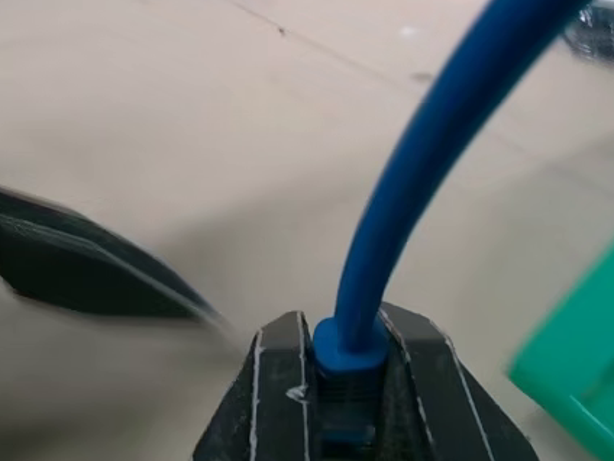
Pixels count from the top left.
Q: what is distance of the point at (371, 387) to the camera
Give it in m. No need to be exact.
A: 0.08 m
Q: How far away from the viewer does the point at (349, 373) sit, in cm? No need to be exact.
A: 8 cm
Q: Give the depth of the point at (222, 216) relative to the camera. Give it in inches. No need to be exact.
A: 7 in
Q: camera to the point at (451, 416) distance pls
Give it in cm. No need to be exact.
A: 7 cm
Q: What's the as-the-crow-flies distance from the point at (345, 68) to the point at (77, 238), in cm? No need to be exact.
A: 17 cm
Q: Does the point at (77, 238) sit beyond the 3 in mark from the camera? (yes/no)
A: yes
